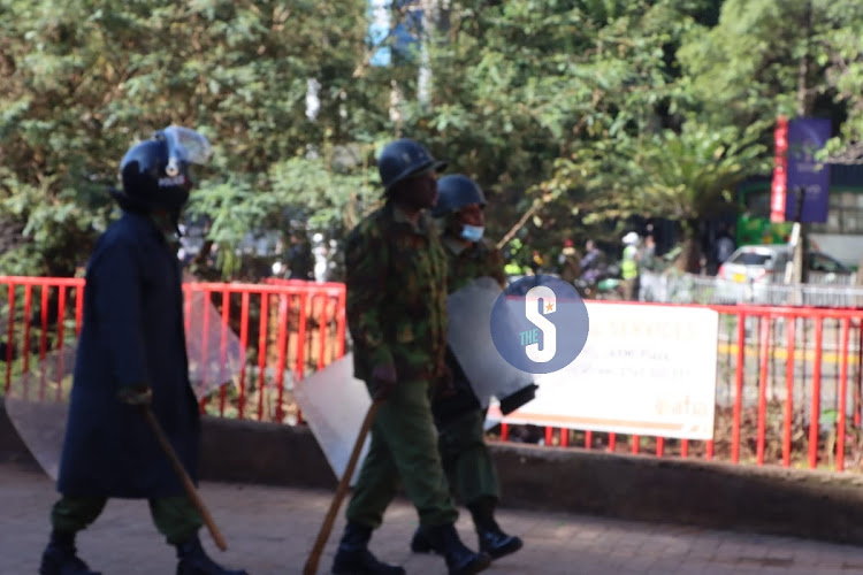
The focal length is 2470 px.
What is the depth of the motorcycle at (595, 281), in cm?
1775.2
